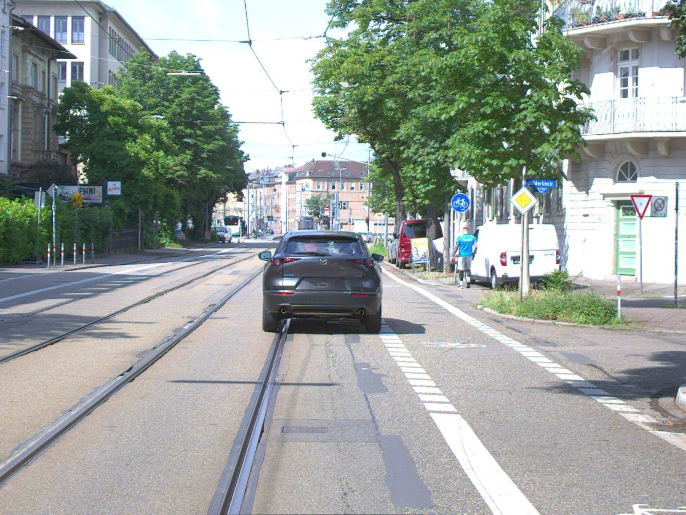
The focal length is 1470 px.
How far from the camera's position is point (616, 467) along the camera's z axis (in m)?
10.1

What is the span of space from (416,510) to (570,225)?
44.3 meters

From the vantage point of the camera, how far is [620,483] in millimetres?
9420

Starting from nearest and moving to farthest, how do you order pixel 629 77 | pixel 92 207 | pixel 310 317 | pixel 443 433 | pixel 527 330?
pixel 443 433 < pixel 310 317 < pixel 527 330 < pixel 629 77 < pixel 92 207

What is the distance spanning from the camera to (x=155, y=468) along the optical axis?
9454 millimetres

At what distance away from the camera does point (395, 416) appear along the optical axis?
40.4 feet

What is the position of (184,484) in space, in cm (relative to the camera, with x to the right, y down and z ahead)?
(-95, 135, 883)

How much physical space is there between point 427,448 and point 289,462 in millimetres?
1162

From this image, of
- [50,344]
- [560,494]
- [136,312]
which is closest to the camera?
[560,494]

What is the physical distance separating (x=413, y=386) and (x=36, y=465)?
5896 mm

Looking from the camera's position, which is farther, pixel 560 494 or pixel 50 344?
pixel 50 344

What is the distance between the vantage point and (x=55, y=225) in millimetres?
58718

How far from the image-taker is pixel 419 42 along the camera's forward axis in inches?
1945

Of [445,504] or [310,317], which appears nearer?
[445,504]

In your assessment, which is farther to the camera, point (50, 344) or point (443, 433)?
point (50, 344)

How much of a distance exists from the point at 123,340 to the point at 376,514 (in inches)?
488

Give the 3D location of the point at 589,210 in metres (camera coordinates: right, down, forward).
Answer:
(8.19, -1.53, 48.93)

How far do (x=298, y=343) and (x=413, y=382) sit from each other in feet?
16.7

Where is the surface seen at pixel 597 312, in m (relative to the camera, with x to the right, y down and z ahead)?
(4.56, 0.98, 26.39)

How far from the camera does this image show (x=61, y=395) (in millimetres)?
13353

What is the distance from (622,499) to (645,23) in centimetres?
3587

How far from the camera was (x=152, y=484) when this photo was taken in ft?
29.0

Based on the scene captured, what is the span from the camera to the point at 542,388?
15.3 m
